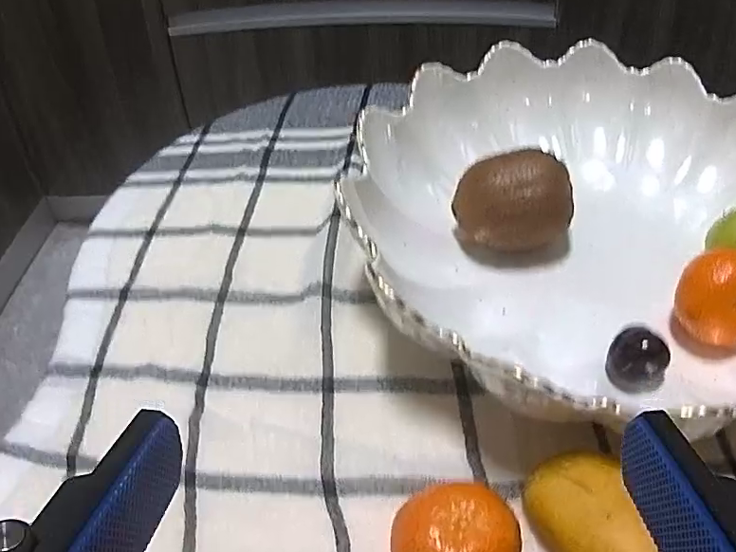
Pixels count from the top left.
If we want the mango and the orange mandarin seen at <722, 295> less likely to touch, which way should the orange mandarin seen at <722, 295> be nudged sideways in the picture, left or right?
right
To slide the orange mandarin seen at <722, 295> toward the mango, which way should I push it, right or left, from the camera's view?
left
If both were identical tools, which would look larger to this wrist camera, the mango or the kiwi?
the mango
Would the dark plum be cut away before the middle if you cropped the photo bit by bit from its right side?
yes
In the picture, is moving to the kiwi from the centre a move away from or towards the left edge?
away from
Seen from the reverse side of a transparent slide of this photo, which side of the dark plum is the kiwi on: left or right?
right
